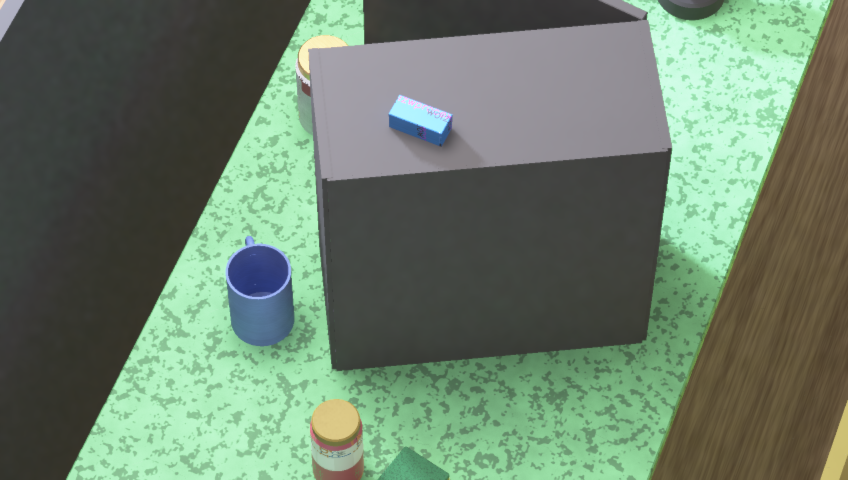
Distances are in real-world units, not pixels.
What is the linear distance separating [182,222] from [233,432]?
0.729 m

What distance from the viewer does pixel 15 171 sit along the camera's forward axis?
3306mm

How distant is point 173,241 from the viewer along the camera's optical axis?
4.037m

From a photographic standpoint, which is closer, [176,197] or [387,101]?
[387,101]

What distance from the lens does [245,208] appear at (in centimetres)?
356.0

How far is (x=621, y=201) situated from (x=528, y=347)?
329 mm

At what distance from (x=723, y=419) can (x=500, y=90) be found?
3.921ft

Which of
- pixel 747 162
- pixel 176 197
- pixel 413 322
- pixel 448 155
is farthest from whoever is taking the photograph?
pixel 176 197

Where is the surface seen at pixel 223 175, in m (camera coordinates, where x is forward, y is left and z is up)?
(3.588, 0.261, 0.084)

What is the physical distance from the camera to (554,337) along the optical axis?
341.7cm

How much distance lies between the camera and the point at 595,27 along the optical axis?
3188 millimetres

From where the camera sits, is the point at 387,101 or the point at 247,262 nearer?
the point at 387,101

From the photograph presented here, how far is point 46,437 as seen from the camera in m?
3.746

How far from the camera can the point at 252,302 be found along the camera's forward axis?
132.32 inches

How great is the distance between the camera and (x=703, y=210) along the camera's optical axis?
3.560m

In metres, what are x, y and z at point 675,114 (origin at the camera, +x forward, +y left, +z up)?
(3.642, -0.333, 0.166)

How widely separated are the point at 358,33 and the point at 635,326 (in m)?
0.600
